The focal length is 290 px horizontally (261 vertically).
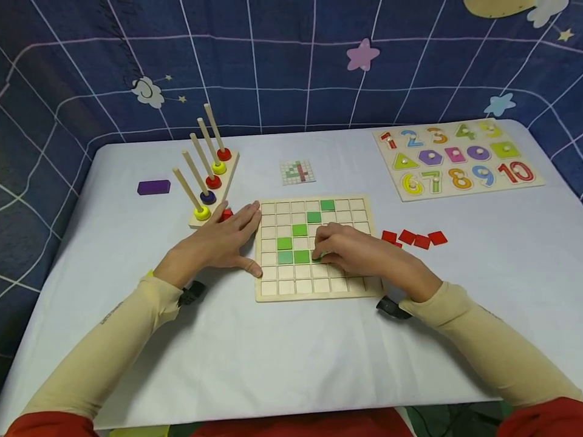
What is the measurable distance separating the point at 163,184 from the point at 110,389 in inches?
16.02

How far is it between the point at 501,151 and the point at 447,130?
0.402 ft

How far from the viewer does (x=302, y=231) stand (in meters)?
0.55

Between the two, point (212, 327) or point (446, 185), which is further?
point (446, 185)

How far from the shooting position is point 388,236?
1.771 ft

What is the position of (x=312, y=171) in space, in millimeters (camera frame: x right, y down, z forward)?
(47, -114, 638)

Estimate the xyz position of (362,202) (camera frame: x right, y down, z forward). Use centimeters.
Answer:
(14.1, -3.6, 58.1)

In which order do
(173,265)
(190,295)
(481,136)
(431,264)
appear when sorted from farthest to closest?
(481,136), (431,264), (190,295), (173,265)

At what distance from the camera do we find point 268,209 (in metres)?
0.58

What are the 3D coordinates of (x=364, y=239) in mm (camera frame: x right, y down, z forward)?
(104, 34, 421)

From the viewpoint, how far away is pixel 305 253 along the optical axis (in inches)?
20.66

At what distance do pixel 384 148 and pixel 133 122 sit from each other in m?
0.57

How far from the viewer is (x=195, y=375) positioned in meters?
0.43

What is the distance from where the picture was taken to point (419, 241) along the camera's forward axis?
534 millimetres

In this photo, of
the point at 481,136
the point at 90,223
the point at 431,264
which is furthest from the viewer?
the point at 481,136

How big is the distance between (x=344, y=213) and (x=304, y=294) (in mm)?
190

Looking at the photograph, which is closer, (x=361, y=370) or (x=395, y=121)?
(x=361, y=370)

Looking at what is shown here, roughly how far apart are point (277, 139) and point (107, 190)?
1.286 feet

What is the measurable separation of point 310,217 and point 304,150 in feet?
0.67

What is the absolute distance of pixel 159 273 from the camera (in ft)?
1.32

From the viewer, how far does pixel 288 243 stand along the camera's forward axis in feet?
1.75

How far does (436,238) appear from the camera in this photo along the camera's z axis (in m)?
0.54

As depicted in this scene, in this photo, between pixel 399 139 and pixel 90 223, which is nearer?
pixel 90 223
